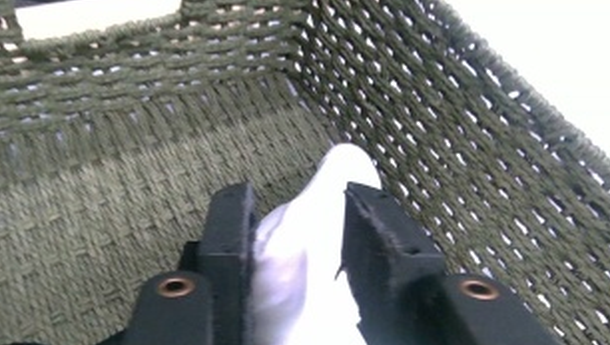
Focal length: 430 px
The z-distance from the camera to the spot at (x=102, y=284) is 20.5 cm.
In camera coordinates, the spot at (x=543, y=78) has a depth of 41.2 cm.
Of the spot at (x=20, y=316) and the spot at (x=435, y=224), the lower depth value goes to the spot at (x=20, y=316).
